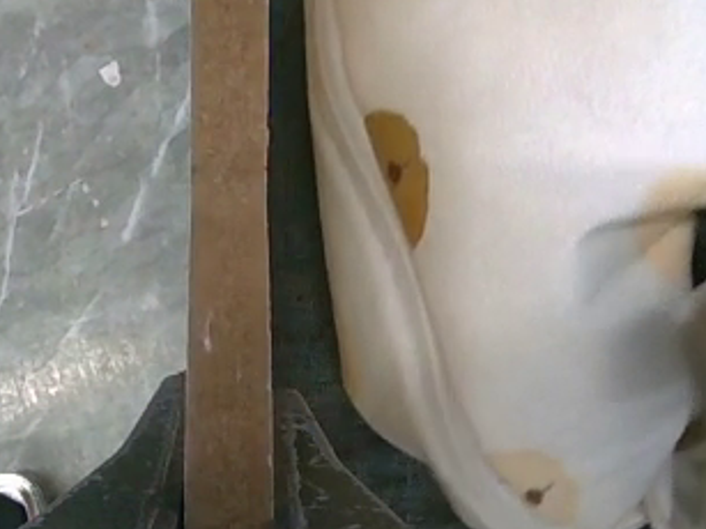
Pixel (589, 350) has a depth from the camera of 19.9 cm.
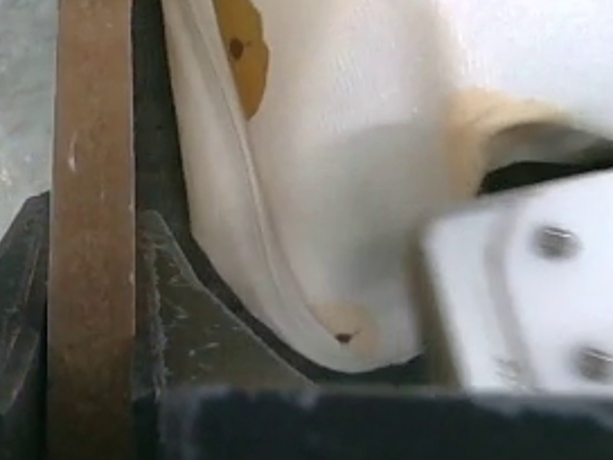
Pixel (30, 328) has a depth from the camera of 9.0 cm.
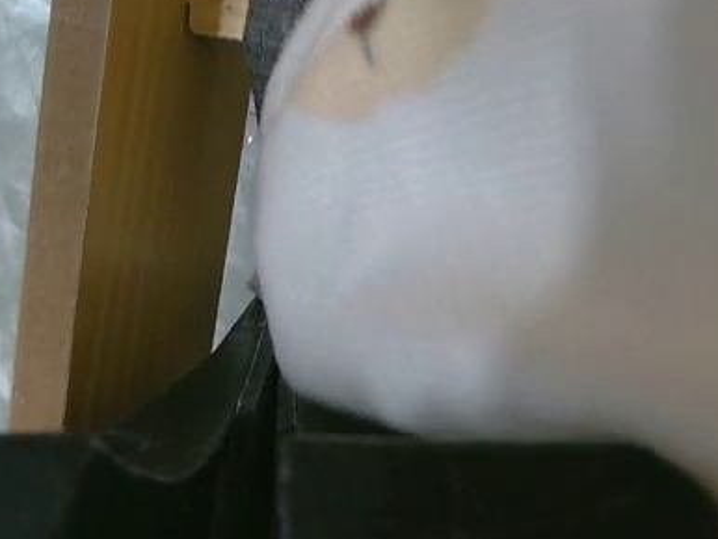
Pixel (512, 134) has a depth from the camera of 6.2 cm.
